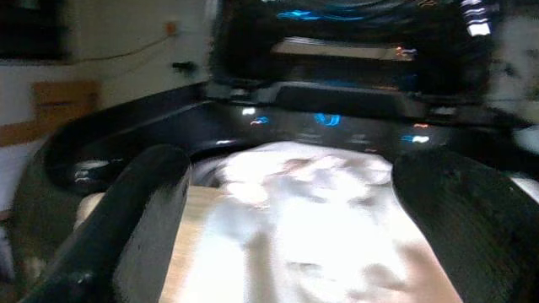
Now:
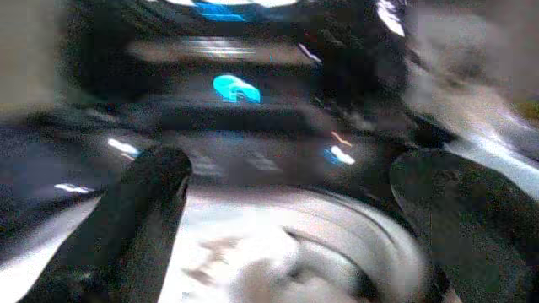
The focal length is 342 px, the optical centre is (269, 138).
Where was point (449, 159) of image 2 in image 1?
on the gripper
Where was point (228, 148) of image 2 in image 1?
[330, 123]
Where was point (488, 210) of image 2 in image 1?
on the gripper
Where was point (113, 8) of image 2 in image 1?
[258, 9]
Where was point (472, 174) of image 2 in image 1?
on the gripper
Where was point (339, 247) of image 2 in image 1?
hidden
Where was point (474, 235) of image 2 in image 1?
on the gripper
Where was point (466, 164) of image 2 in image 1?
on the gripper
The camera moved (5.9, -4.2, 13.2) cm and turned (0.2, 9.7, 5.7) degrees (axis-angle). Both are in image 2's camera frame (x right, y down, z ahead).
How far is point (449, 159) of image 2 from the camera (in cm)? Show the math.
In image 1: it moves with the camera, so can't triangulate
Depth by eye ≈ 8.4 cm
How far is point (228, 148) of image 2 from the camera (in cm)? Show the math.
In image 1: (330, 123)
Lens distortion: small
Without the rotation = (330, 123) rotated by (-0.2, -9.7, -5.7) degrees = (270, 121)
Shift in x = 270 - 228 = 42 px
Pixels from centre = 270 - 269 = 1 px
Depth = (focal length * move right - pixels from centre * move ahead) / shift = (342 * 5.9 - 1 * 13.2) / 42 = (2017.8 - 13.2) / 42 = 2004.6 / 42 = 47.7 cm
